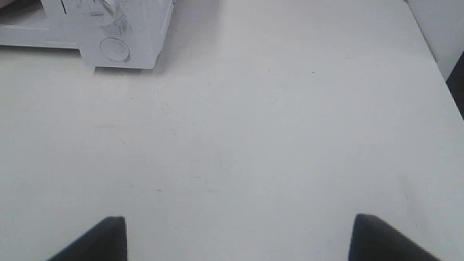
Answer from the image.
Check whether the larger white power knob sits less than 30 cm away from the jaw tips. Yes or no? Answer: No.
